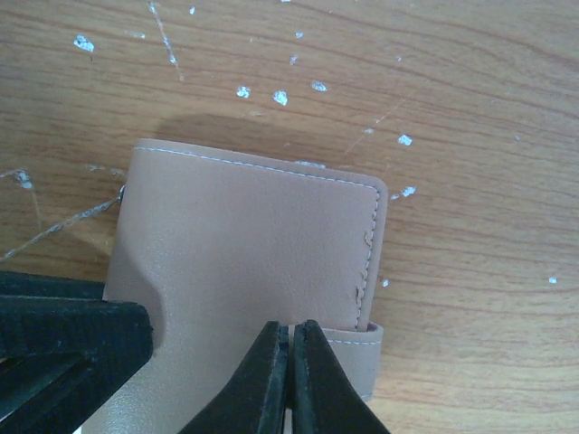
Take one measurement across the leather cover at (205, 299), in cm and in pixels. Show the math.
Actual size: about 8.0 cm
Edge pixels: (106, 284), (380, 328)
Size in pixels = sqrt((380 - 106)^2 + (328 - 284)^2) = 278 px
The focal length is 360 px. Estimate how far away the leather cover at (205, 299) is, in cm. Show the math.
Distance from the camera = focal length * actual size / size in pixels = 360 * 8.0 / 278 = 10.4 cm
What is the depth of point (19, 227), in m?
0.109
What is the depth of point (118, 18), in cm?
11.2
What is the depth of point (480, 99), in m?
0.125
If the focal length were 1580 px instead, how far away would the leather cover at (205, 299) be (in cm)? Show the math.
Distance from the camera = focal length * actual size / size in pixels = 1580 * 8.0 / 278 = 45.5 cm
